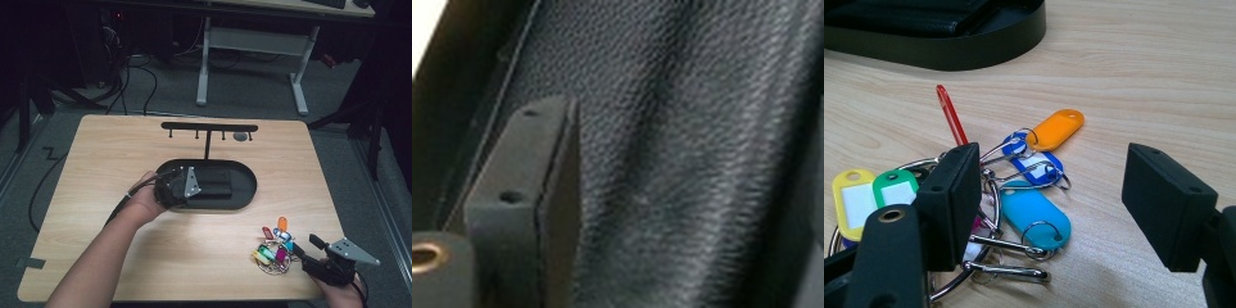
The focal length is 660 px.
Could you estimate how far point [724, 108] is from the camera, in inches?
Estimated at 6.4 in.
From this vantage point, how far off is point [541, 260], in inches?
I'd estimate 3.0 in.
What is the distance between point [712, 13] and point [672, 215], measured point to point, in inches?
About 2.1 in apart.
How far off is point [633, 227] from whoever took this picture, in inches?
Roughly 6.6 in.
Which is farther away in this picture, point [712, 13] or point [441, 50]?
Point [441, 50] is further away.
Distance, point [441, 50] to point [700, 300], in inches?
About 4.5 in, straight-line.
